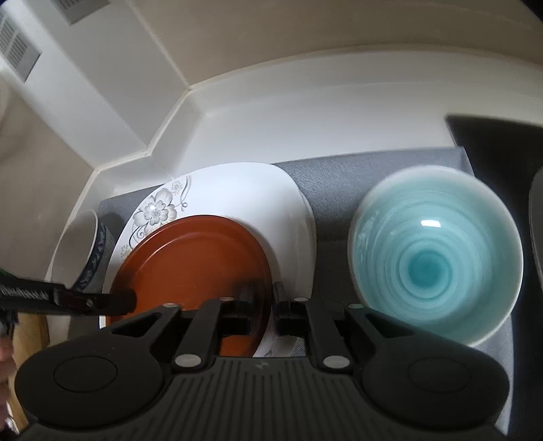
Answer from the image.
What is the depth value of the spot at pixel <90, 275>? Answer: approximately 23 centimeters
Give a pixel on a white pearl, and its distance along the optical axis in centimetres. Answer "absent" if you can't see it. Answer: absent
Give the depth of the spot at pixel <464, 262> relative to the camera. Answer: approximately 14 centimeters
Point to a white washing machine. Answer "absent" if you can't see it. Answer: absent
